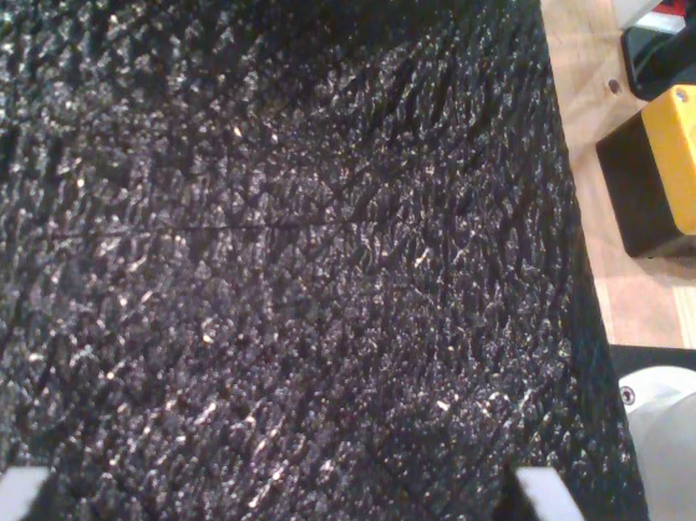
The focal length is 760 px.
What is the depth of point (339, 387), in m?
0.228
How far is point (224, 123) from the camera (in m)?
0.250
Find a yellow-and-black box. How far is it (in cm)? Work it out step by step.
Location: (648, 157)
Endpoints: (646, 106), (646, 256)
Size in pixels = 256 - 106 = 150 px
True size: about 7.5 cm
Depth = focal length * true size / size in pixels = 760 * 7.5 / 150 = 38.0 cm
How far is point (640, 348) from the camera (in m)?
0.371
